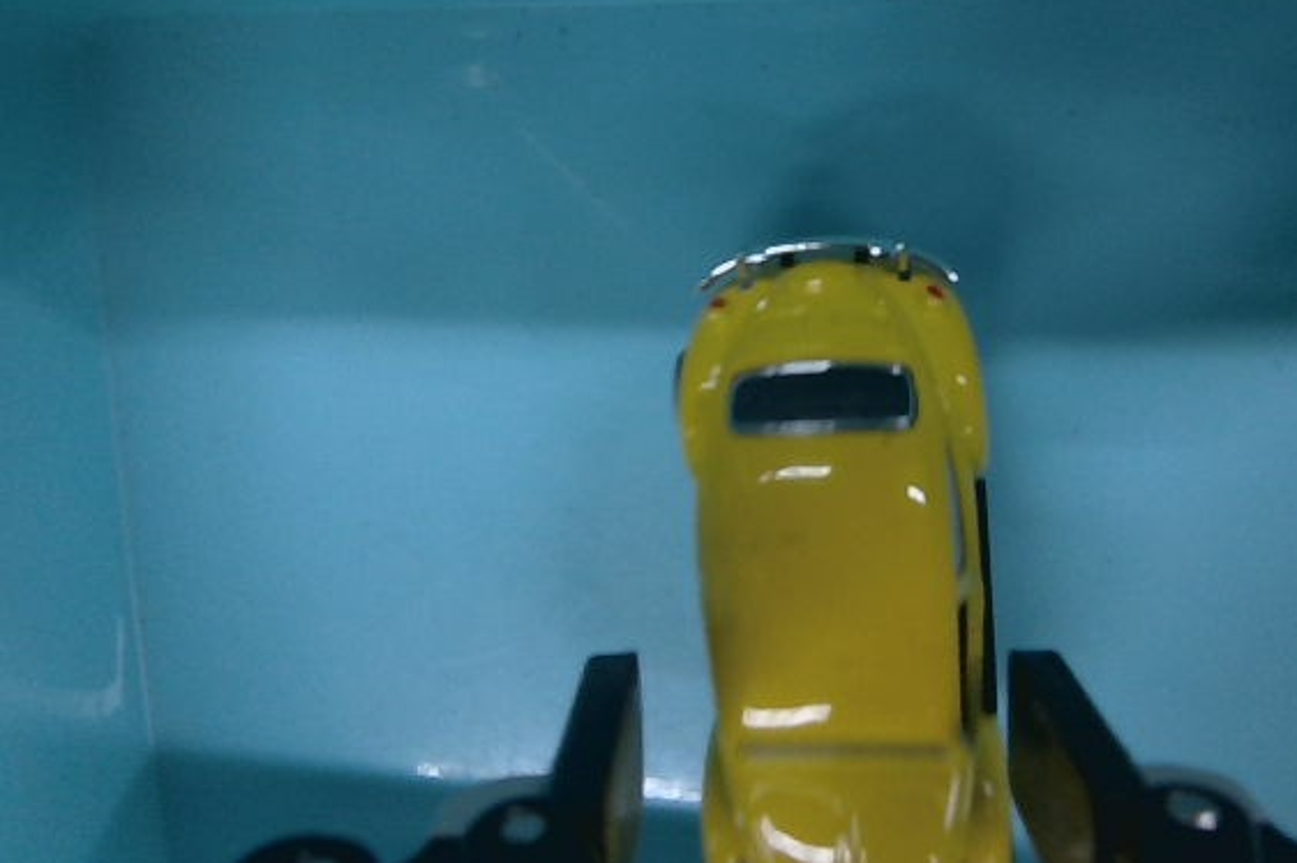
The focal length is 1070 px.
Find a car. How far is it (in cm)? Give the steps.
Pixel: (834, 421)
Edge pixels: (700, 570), (986, 554)
Size in the image = sqrt((986 - 700)^2 + (570 - 554)^2) = 286 px
Physical size ≈ 4.2 cm
Depth = focal length * physical size / size in the image = 1070 * 4.2 / 286 = 15.7 cm
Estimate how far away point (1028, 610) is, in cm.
19.4
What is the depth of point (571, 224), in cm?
19.9
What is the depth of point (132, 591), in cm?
23.1
